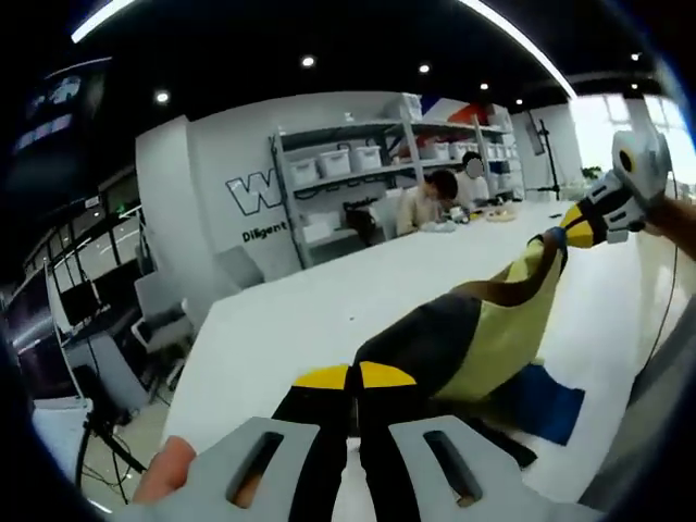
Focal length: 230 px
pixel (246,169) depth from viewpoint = 2.29 meters.
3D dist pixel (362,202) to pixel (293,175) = 1.13 meters.
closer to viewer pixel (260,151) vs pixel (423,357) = Pixel (423,357).
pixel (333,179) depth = 2.08 meters.
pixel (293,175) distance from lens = 2.02 meters.
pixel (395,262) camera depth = 0.88 meters.
